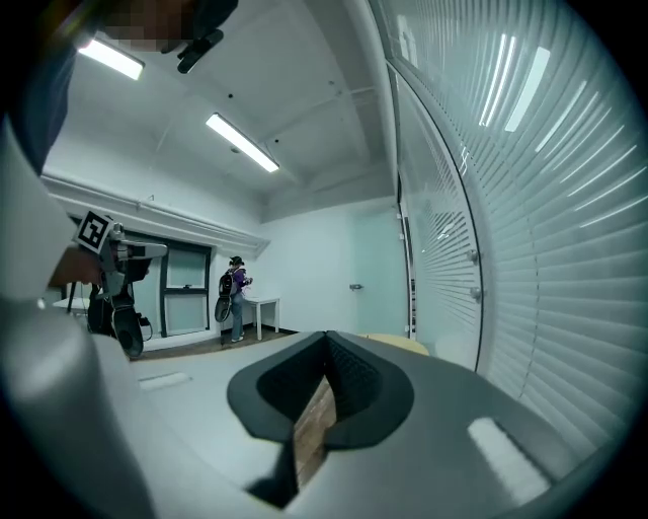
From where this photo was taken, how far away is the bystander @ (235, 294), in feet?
I'd say 8.4 ft.

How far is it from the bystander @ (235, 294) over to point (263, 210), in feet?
I'd say 6.9 ft.

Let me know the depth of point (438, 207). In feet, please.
The camera is 2.1 ft from point (438, 207).

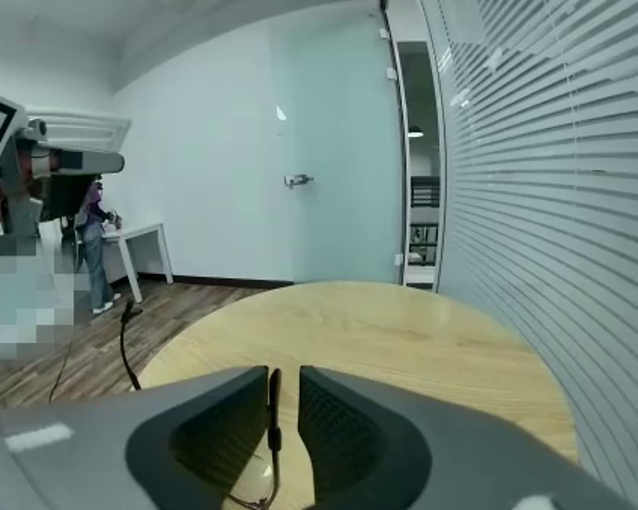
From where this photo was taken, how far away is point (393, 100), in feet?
I'd say 4.6 ft.

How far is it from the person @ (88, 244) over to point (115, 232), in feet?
I'd say 1.0 ft.

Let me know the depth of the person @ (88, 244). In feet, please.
The camera is 5.1 ft from the person @ (88, 244).

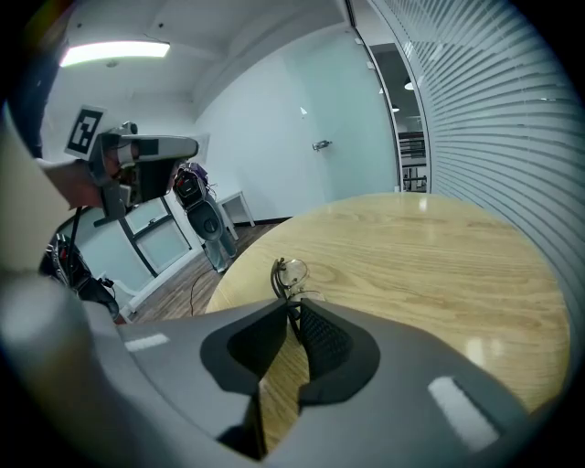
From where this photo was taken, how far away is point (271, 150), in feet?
I'd say 5.7 ft.

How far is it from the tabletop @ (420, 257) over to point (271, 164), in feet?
I'd say 6.7 ft.

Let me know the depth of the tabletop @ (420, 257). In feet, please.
The camera is 0.5 ft from the tabletop @ (420, 257).

